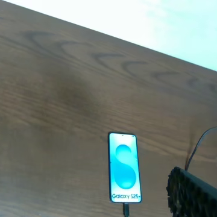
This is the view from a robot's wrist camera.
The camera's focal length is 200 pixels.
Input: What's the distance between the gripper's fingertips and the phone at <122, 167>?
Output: About 39 centimetres.
